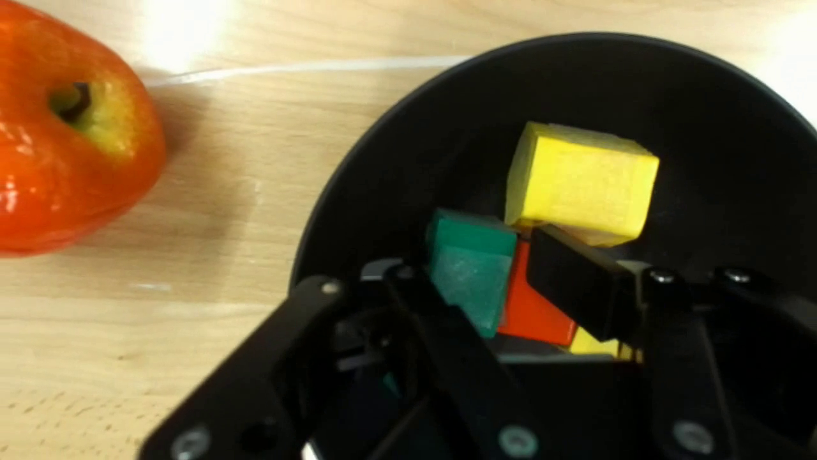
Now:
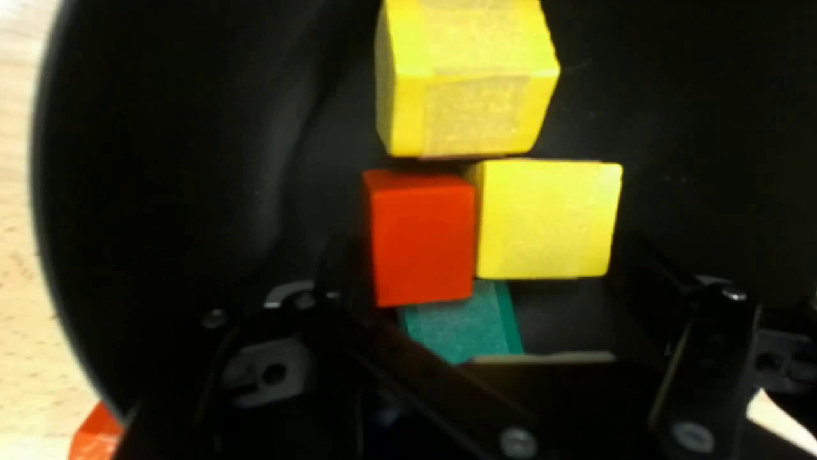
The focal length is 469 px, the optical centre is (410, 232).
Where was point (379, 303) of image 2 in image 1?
moved
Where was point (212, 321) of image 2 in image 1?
on the gripper
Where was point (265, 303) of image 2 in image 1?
on the gripper
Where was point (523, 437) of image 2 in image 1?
on the gripper
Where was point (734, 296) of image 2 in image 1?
on the gripper
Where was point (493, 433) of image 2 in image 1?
on the gripper
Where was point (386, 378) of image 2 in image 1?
on the gripper
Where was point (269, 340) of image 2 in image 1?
on the gripper
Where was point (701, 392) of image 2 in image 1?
on the gripper
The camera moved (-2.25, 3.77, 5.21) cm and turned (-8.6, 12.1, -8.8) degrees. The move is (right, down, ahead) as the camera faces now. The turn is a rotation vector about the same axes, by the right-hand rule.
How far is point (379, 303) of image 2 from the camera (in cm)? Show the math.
In image 1: it moved, so can't triangulate
Depth ~ 13.2 cm
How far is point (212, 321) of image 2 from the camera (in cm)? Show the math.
In image 1: it moves with the camera, so can't triangulate
Depth ~ 10.2 cm
